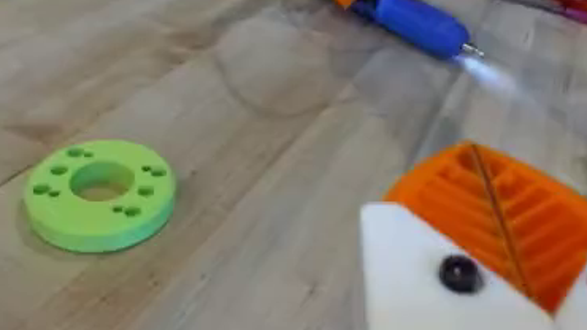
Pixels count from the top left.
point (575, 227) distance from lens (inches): 5.1
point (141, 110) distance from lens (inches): 18.5
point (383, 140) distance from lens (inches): 18.9
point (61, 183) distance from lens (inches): 14.5
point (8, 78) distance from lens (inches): 18.9
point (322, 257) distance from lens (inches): 14.7
